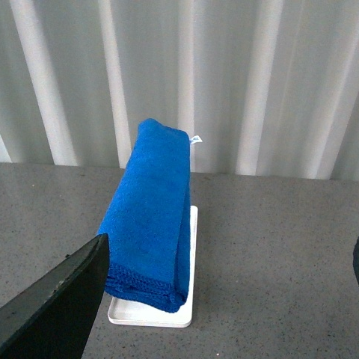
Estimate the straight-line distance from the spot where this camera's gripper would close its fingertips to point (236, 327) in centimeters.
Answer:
32.0

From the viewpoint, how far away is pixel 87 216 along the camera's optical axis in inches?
22.31

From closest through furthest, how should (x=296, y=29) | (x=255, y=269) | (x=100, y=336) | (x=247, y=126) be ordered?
(x=100, y=336), (x=255, y=269), (x=296, y=29), (x=247, y=126)

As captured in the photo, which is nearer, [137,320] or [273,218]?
[137,320]

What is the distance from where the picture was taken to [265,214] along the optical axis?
0.570 meters

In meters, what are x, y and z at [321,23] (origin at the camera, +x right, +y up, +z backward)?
(0.261, 0.287, -0.531)

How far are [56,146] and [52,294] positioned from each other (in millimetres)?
686

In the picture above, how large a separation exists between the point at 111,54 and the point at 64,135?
217 millimetres

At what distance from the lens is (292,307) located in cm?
39.2

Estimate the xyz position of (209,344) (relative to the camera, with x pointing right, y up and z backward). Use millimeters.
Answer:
(35, -197, -350)

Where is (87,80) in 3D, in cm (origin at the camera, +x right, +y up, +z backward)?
(-18.8, 20.5, -63.4)

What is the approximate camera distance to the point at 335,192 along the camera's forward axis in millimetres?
640

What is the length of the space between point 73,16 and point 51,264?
44.0 cm

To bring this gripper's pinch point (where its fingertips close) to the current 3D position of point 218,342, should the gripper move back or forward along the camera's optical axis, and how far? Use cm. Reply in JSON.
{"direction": "forward", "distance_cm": 25.1}

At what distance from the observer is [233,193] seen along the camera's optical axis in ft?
2.095

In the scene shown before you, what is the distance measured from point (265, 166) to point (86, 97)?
427 mm

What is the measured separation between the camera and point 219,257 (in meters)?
0.472

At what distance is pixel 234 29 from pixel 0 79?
49.4 centimetres

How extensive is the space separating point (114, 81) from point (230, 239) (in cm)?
37.8

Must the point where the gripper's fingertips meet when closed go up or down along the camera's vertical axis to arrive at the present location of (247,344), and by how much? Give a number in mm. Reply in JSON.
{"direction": "down", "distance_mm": 176}

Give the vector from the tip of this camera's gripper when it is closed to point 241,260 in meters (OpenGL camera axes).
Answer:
(0.083, -0.106, -0.367)

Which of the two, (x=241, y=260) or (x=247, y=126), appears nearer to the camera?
(x=241, y=260)

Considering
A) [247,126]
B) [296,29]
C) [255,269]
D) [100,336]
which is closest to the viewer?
[100,336]

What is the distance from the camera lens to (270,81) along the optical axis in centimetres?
56.7

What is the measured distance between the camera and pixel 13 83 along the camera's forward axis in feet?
2.178

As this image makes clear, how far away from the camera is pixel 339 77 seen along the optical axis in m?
0.559

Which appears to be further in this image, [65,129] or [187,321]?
[65,129]
